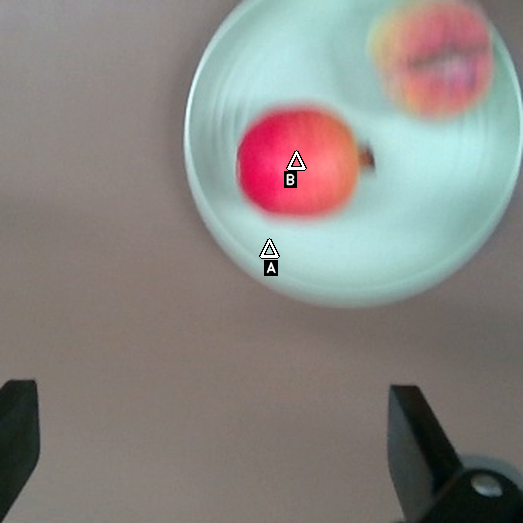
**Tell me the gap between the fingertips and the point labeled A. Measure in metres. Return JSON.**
{"estimate_m": 0.264}

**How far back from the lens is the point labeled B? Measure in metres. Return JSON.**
{"estimate_m": 0.364}

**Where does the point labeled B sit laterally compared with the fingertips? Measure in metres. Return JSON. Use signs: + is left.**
{"left_m": -0.036}

